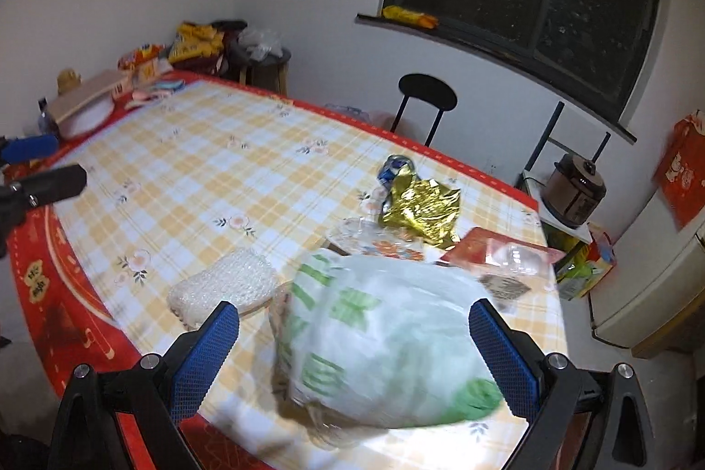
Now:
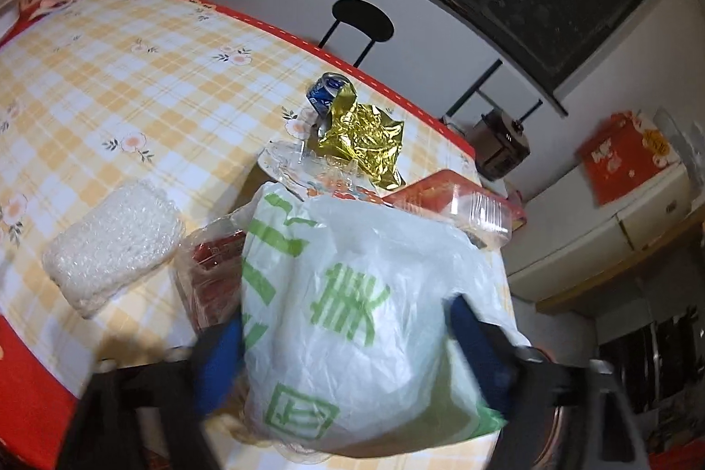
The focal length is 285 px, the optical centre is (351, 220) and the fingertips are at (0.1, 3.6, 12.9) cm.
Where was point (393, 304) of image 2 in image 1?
[382, 309]
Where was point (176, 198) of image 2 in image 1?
[273, 261]
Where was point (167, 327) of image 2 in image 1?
[259, 350]
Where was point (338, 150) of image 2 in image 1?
[401, 222]
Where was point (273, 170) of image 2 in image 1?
[336, 239]
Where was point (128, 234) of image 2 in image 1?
[237, 282]
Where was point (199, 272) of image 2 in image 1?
[284, 307]
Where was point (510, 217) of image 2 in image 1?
[547, 261]
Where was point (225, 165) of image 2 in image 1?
[312, 238]
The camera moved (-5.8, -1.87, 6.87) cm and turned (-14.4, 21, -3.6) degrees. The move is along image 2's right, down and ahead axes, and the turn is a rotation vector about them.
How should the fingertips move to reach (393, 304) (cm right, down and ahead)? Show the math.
Same point in image 1: (382, 309)
Lens distortion: small
Corrected for the turn = (382, 309) rotated by (14.4, -21, 3.6) degrees = (273, 234)
Parallax in x = 273 - 393 = -120 px
Pixels from centre = 273 - 351 = -78 px
Depth = (focal length × move right - pixels from centre × move ahead) / parallax = (285 × (-5.8) - (-78) × 6.87) / (-120) = (-1653 - (-535.86)) / (-120) = -1117.14 / (-120) = 9.3 cm
Right of the camera = (x - centre x) × depth / focal length = (393 - 351) × 9.3 / 285 = 1.4 cm
Down from the camera = (y - centre y) × depth / focal length = (304 - 220) × 9.3 / 285 = 2.7 cm
From the fingertips = (right, down, depth) - fingertips = (1.4, 2.7, 9.3) - (0.1, 3.6, 12.9) = (1.3, -0.9, -3.6) cm
If I closed now, would that point be between the fingertips? maybe
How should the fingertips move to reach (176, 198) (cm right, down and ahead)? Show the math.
Same point in image 1: (273, 261)
Lens distortion: too large to triangulate
Depth ≈ 23.1 cm
Right of the camera ≈ -16.4 cm
Down from the camera ≈ -2.1 cm
From the fingertips = (right, down, depth) - fingertips = (-16.4, -2.1, 23.1) - (0.1, 3.6, 12.9) = (-16.5, -5.7, 10.2) cm
If I closed now, would that point be between the fingertips? no
